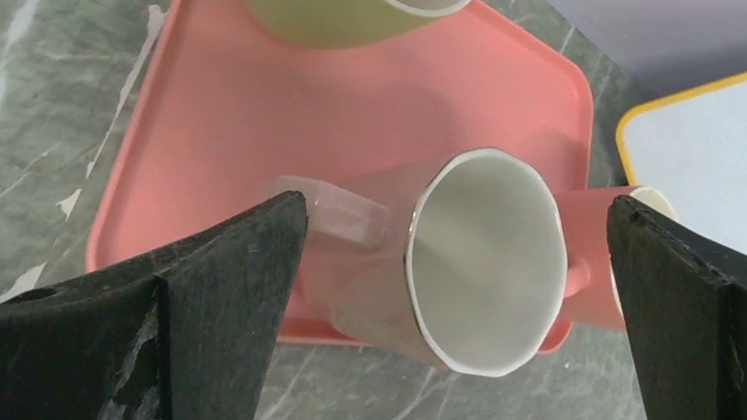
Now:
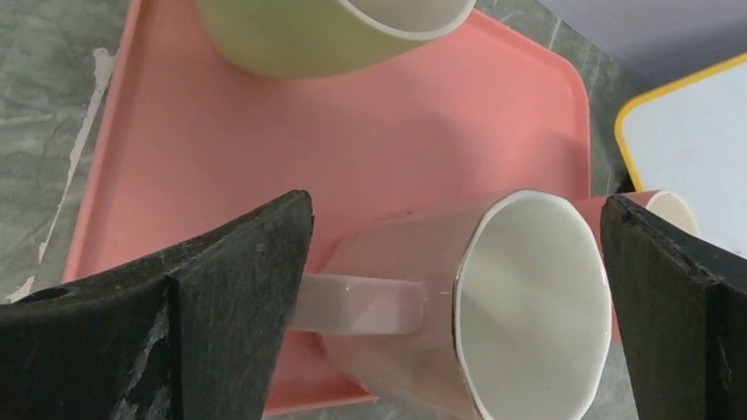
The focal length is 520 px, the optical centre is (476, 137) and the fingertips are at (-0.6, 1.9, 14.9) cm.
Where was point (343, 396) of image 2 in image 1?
[327, 335]
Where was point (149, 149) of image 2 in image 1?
[183, 102]
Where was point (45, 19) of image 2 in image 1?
out of view
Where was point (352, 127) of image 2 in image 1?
[363, 96]
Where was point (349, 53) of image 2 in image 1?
[363, 21]
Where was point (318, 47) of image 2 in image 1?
[337, 15]
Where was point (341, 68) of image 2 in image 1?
[357, 39]
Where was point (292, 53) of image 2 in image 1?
[315, 20]
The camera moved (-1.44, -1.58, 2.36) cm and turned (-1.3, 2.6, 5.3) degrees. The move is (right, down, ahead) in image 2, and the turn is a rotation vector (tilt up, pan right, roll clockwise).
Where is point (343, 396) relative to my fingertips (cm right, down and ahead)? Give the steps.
In image 1: (327, 335)
Lens distortion: small
Without the rotation = (327, 335) rotated by (1.3, -2.6, -5.3) degrees = (321, 338)
Shift in y = 338 - 396 = -58 px
Pixels from centre = 338 - 137 = 201 px
Depth = (focal length · move down - pixels from centre · move ahead) / shift = (520 · (-1.58) - 201 · 2.36) / (-58) = (-821.6 - 474.36) / (-58) = -1295.96 / (-58) = 22.3 cm
Right of the camera ≈ -5.8 cm
Down from the camera ≈ 11.2 cm
Offset = (right, down, depth) - fingertips = (-5.8, 11.2, 22.3) - (-0.6, 1.9, 14.9) = (-5.2, 9.3, 7.4) cm
Would the fingertips close on that exact spot? no
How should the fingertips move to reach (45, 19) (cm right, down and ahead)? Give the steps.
In image 1: out of view, so can't triangulate
Estimated depth ≈ 18.1 cm
Right of the camera ≈ -15.2 cm
Down from the camera ≈ -4.2 cm
Offset = (right, down, depth) - fingertips = (-15.2, -4.2, 18.1) - (-0.6, 1.9, 14.9) = (-14.6, -6.1, 3.2) cm
Would the fingertips close on that exact spot? no
